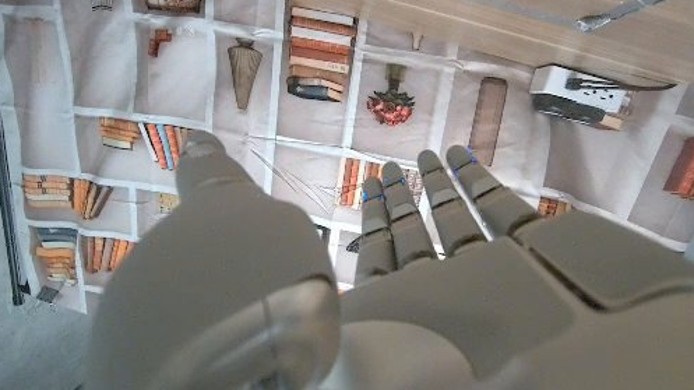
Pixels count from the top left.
Can you tell me whether the spot at pixel [249, 158] or the spot at pixel [655, 6] is closer to the camera? Tell me briefly. Answer: The spot at pixel [655, 6] is nearer.
Please compute the straight-line distance between the spot at pixel [249, 158] and the spot at pixel [347, 172]. (Unit: mm) Tell me briefly. Answer: Close to 229 millimetres.
Under 300 millimetres from the camera, the spot at pixel [347, 172]? Write 1 for yes and 0 for no. Answer: 0
What's the depth to the spot at pixel [441, 91] (mm)? Tell me briefly. Answer: I'd estimate 602 millimetres.
Depth of the spot at pixel [492, 106] from the viewer (mm)? Tell me briefly. Answer: It's 584 millimetres away.
Which sits in front relative to the camera, the spot at pixel [570, 78] or the spot at pixel [35, 292]? Tell me briefly. Answer: The spot at pixel [570, 78] is in front.
Length of the straight line joining the spot at pixel [441, 91] and the spot at pixel [492, 106] (mm)? Tell me briefly. Answer: Straight line: 102 millimetres.
How far are the spot at pixel [655, 6] and the spot at pixel [35, 292] from each other (mm)? Tell me briefly. Answer: 1455 millimetres or so.
